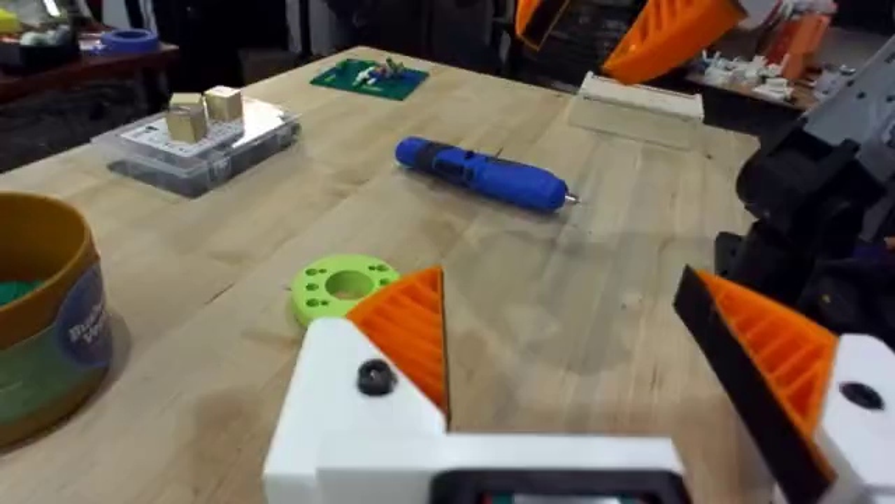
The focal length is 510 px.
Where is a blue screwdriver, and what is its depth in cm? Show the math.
Pixel: (483, 172)
Endpoints: (396, 149), (577, 201)
Size in the image = sqrt((577 - 396)**2 + (201 - 149)**2) = 188 px
Actual size ~ 22.1 cm
Distance from the camera = focal length * actual size / size in the image = 510 * 22.1 / 188 = 60.0 cm
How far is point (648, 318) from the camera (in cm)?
43.9
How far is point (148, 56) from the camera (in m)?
1.25
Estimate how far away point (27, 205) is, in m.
0.33
